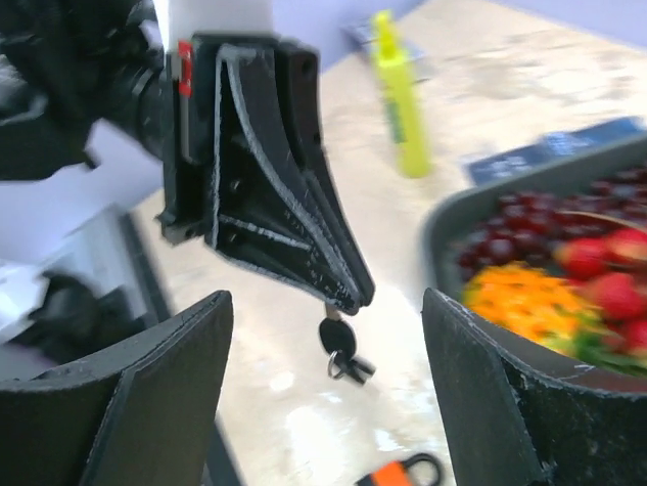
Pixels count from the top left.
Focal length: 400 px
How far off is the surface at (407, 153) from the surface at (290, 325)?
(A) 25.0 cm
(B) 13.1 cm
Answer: A
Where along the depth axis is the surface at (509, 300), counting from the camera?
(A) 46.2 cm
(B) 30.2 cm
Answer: B
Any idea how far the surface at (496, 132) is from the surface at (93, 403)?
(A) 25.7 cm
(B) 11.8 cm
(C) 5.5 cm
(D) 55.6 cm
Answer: D
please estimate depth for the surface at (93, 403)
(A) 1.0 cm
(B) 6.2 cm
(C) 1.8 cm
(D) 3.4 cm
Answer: B
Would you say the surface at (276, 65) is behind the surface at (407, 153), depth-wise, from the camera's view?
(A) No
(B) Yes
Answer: A
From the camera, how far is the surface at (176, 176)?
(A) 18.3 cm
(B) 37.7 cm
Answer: A
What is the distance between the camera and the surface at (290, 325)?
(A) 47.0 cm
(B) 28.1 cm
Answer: A
